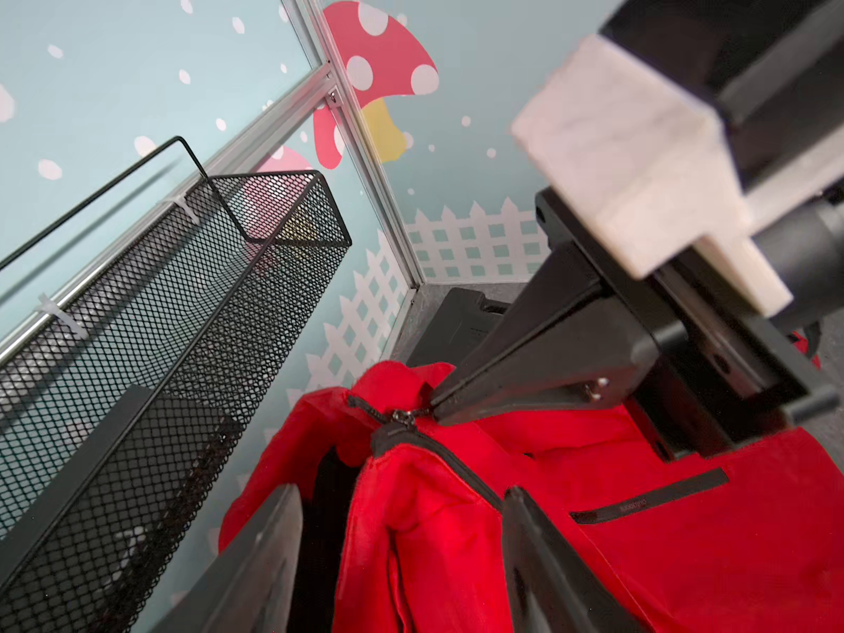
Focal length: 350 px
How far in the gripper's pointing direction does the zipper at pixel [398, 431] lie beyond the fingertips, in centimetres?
4.1
